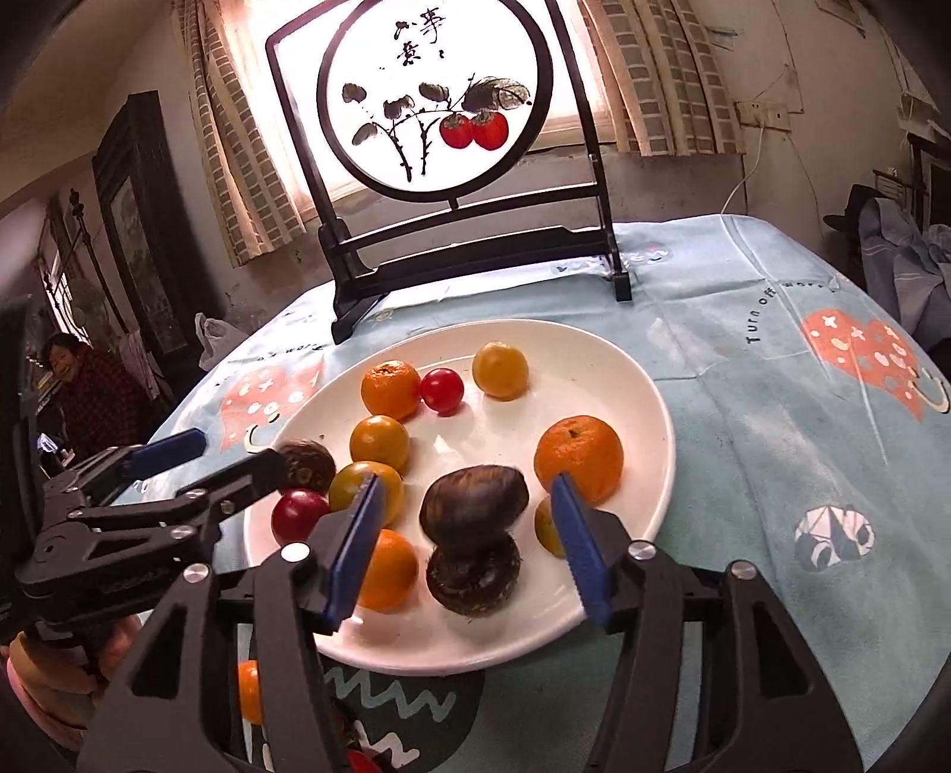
Sliding the dark red plum straight sideways out of the frame, which way is the longer trip, right or left? Right.
Which way should the gripper drift, right or left, to bump into the dark red plum? Left.
If this photo were turned upside down, which would then appear higher in it: the small red tomato at (441, 390) or the dark red plum? The dark red plum.
